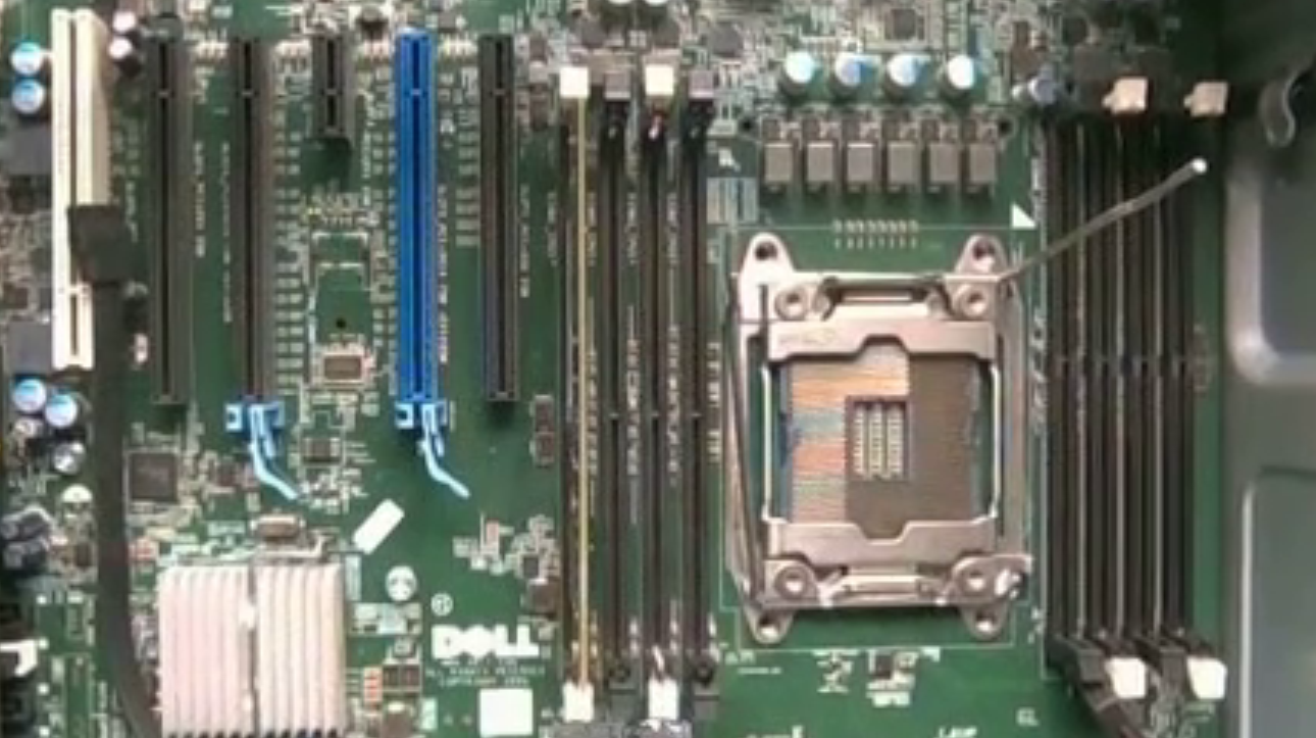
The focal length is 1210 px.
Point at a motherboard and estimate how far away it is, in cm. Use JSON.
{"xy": [604, 369], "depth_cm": 30.3}
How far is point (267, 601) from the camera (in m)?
0.29
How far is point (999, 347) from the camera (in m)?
0.31
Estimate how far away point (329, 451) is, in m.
0.30
